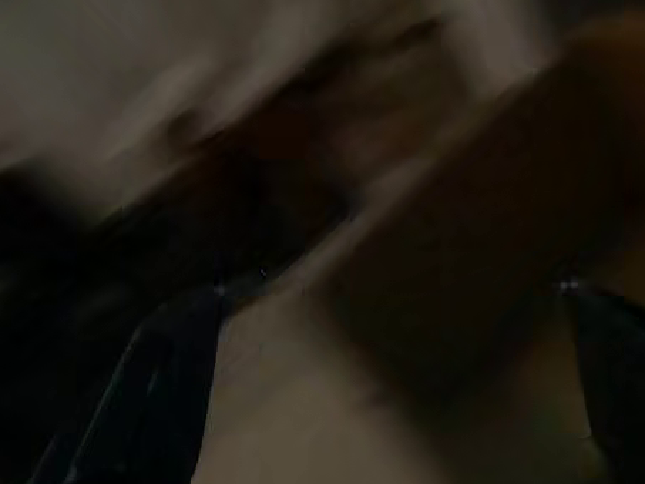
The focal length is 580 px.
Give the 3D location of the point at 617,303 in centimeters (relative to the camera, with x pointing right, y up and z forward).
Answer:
(5.0, -1.0, 9.5)

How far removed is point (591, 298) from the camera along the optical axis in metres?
0.10

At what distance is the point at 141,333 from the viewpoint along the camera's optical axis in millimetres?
90

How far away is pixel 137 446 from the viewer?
0.07 metres

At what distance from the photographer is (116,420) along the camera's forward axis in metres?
0.07

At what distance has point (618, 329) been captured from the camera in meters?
0.09

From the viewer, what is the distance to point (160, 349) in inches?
3.26

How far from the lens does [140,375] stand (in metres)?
0.08

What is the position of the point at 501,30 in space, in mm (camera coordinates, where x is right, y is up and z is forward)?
(299, 352, 932)

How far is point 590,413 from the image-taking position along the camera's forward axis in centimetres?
10.0

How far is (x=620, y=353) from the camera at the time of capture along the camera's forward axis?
8.8cm
